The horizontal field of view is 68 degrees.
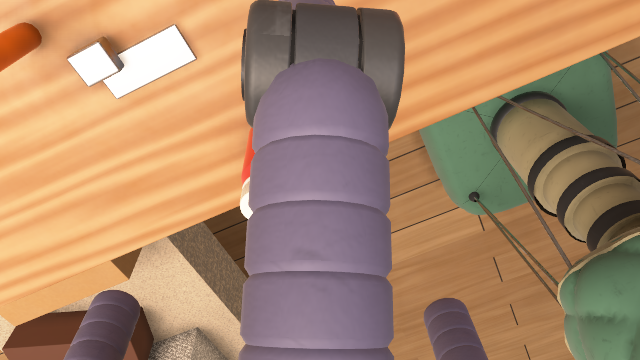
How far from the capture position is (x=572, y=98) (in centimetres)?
108.3

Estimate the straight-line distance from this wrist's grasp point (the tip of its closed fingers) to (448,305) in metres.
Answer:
0.054

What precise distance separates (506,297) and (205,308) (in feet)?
3.822

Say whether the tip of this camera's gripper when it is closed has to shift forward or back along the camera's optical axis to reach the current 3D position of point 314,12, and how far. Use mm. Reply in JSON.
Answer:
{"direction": "back", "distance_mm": 83}

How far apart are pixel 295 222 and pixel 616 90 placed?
1518 mm

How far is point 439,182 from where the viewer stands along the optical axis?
1433mm

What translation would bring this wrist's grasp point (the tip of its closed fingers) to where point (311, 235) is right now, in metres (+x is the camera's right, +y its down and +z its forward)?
(0.007, -0.010, -0.091)

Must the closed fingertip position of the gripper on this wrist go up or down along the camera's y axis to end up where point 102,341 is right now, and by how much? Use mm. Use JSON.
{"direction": "down", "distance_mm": 28}

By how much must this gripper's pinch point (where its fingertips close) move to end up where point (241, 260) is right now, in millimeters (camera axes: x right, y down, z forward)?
(-253, 253, 1436)

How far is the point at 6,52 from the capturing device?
284 millimetres

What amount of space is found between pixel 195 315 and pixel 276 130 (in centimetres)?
108.9

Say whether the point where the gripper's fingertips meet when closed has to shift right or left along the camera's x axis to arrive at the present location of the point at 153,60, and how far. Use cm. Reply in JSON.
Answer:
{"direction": "left", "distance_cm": 10.9}

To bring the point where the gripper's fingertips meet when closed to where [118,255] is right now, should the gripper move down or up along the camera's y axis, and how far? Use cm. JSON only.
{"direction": "down", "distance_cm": 5.5}

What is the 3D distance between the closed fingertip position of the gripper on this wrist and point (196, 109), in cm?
25.2

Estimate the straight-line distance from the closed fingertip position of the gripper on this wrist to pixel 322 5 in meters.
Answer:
0.088

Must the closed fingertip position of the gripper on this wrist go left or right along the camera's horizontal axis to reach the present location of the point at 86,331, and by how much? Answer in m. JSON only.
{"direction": "left", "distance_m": 0.053}

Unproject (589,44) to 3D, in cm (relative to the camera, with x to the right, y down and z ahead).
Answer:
(19.7, -9.9, 34.4)

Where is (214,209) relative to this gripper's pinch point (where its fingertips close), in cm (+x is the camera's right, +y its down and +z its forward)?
(-8.3, 1.1, 27.8)

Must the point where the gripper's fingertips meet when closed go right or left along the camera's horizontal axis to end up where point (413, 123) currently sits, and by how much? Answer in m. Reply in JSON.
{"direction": "right", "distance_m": 0.082}

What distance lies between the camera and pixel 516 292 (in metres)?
1.709
